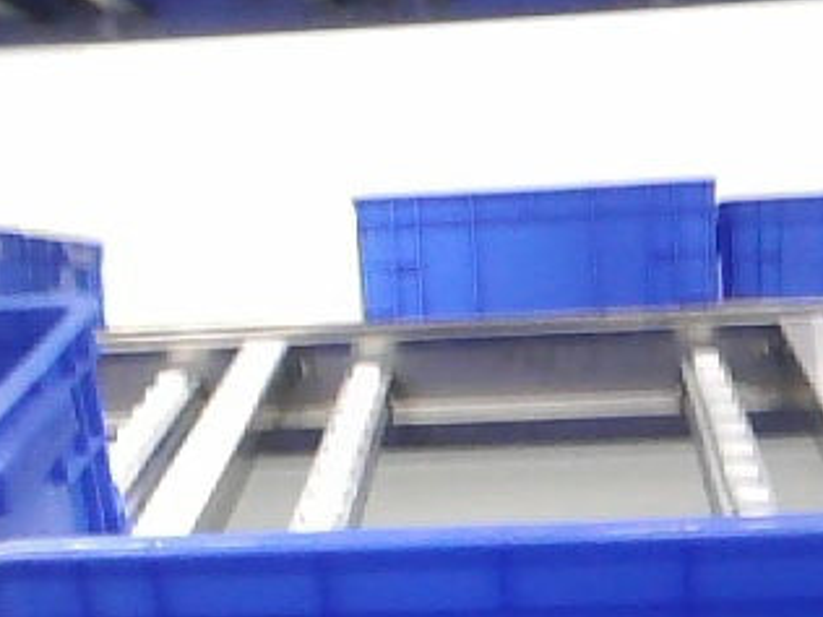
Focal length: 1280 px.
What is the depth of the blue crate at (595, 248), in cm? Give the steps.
Real size: about 41.4 cm
Edge pixels: (362, 261), (713, 242)
Size in pixels = sqrt((713 - 362)^2 + (261 - 242)^2) = 352 px
Distance from the camera = focal length * real size / size in pixels = 1280 * 41.4 / 352 = 150.5 cm
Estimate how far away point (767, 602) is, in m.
0.486
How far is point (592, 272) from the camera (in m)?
1.513
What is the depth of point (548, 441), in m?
1.132
